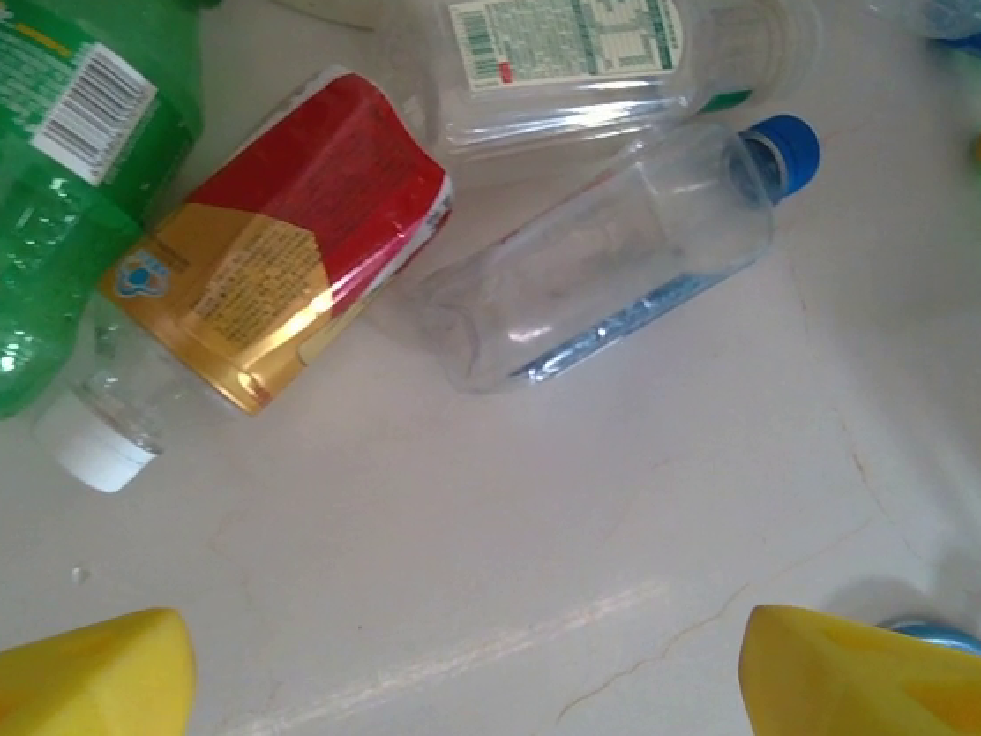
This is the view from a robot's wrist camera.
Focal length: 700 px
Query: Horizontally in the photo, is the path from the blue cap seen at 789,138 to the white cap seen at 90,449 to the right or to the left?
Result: Left
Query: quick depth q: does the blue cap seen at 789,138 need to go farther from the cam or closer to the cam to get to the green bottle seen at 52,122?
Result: Closer
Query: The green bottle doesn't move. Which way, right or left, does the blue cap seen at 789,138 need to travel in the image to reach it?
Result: Left
